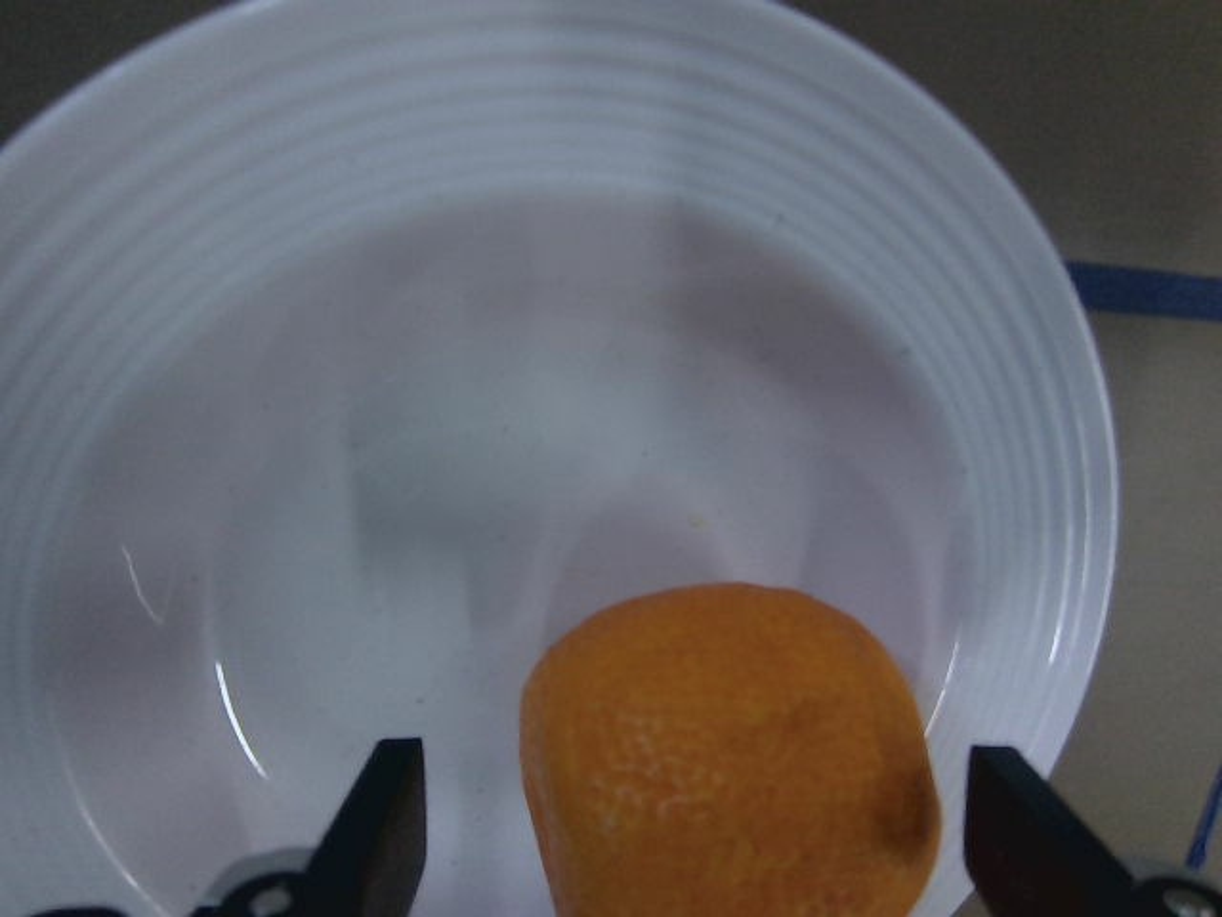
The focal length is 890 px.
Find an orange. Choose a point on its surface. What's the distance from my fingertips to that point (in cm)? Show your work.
Where the fingertips would meet: at (684, 779), depth ≈ 16.0 cm
Orange: at (728, 759), depth ≈ 13.3 cm
Ahead = object depth - fingertip depth = 13.3 - 16.0 = -2.7 cm
Right of the fingertips ≈ 0.4 cm
Down from the fingertips ≈ -1.3 cm
Straight-line distance = sqrt(ahead^2 + right^2 + down^2) = sqrt((-2.7)^2 + 0.4^2 + (-1.3)^2) = 3.0 cm
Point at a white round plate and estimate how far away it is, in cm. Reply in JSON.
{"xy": [440, 329], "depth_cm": 14.6}
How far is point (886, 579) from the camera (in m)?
0.184
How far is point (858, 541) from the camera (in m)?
0.182
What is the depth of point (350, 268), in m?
0.132
